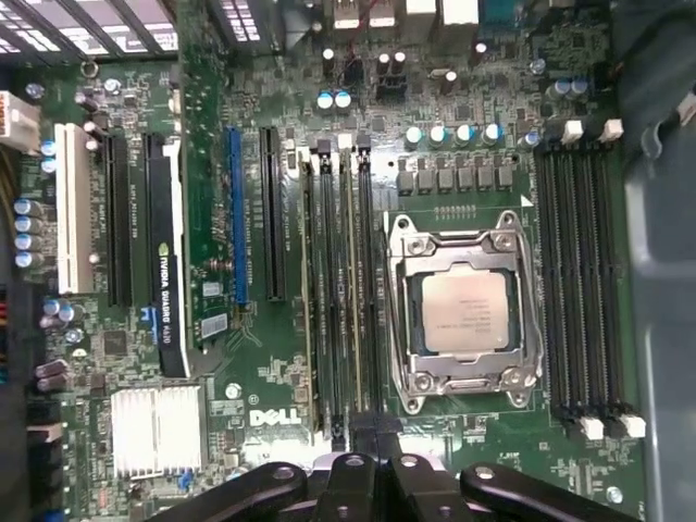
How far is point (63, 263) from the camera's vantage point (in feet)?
0.697

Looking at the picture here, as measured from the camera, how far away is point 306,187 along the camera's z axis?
0.734ft

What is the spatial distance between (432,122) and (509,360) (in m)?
0.131

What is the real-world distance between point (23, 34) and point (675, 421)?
0.363m

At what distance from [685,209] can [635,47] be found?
82mm

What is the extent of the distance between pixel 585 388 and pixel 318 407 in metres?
0.139

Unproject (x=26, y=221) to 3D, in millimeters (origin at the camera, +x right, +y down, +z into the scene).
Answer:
(-164, -24, 219)

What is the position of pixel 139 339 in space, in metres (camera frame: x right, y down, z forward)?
(-0.109, 0.038, 0.226)

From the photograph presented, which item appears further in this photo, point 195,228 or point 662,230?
point 662,230

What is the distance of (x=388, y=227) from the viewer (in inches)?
8.97

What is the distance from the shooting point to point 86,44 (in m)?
0.215

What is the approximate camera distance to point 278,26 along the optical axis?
217 millimetres

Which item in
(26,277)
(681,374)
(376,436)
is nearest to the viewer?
(376,436)

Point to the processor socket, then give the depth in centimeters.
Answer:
[462,311], 22.0 centimeters

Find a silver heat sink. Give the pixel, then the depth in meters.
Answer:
(157,431), 0.215 meters

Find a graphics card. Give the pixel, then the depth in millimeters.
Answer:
(169, 261), 158 millimeters

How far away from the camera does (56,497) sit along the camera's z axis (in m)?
0.221

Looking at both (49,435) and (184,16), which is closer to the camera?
(184,16)

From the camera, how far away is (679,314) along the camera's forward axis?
0.649ft

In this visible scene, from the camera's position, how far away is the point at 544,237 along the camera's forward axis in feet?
0.742
